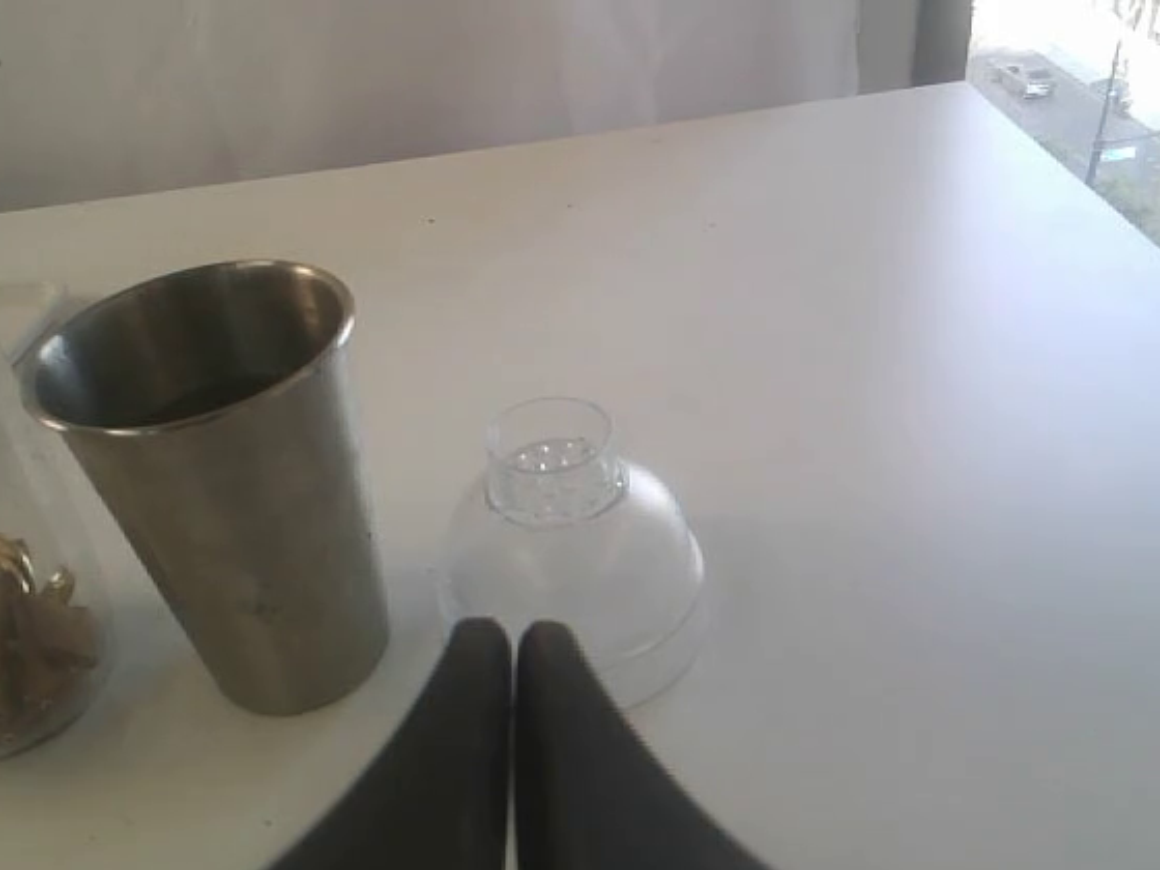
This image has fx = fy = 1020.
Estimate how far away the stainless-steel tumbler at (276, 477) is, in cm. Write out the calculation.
Physical span: about 13.7 cm
Edges: (143, 284), (386, 637)
Span in pixels = sqrt((386 - 143)^2 + (637 - 284)^2) = 429 px
Depth = focal length * physical span / span in pixels = 1020 * 13.7 / 429 = 32.6 cm
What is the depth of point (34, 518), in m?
0.321
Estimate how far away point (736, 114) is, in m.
0.719
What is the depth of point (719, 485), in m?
0.400
